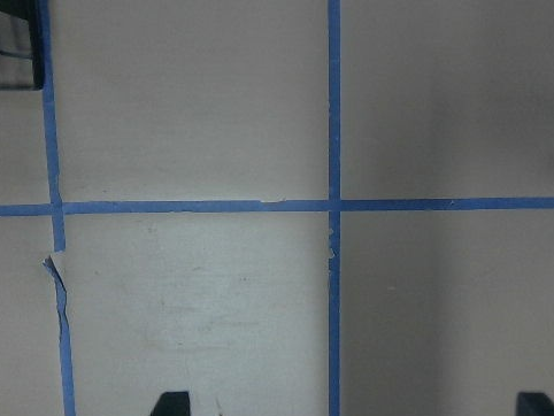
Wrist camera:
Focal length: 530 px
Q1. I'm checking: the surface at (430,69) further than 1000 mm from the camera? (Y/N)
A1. N

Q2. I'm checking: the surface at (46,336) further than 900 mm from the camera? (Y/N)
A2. N

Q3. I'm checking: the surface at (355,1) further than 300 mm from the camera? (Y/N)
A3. Y

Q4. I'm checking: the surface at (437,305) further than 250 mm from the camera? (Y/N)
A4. Y

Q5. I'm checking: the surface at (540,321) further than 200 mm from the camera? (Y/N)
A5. Y

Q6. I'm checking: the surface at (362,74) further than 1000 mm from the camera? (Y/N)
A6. N

